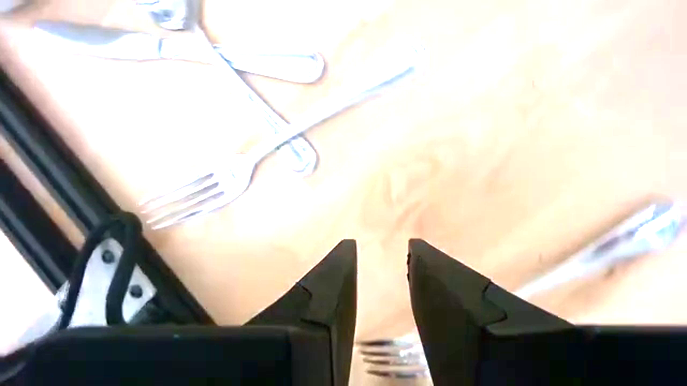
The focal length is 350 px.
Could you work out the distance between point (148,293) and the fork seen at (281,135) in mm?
It's about 134 mm.
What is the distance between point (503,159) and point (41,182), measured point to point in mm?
It comes to 316 mm.
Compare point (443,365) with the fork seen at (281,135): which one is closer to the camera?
Should be point (443,365).
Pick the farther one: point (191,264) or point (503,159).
point (191,264)
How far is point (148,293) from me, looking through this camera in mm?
I'd say 223 mm.
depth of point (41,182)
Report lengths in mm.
I'd say 251 mm.
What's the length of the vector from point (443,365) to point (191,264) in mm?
About 211 mm.
